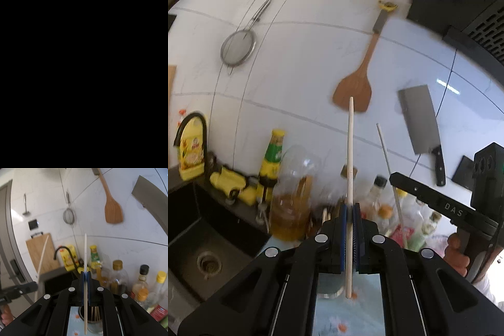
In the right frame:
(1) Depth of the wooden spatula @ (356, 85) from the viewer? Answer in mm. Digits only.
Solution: 366
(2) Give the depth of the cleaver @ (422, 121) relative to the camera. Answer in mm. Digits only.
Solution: 355
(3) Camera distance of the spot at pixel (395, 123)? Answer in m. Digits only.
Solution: 0.383
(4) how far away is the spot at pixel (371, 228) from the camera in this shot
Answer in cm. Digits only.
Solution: 9.1
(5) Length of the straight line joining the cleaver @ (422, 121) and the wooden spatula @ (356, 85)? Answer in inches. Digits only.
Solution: 7.6
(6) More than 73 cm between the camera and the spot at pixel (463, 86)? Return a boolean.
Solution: False
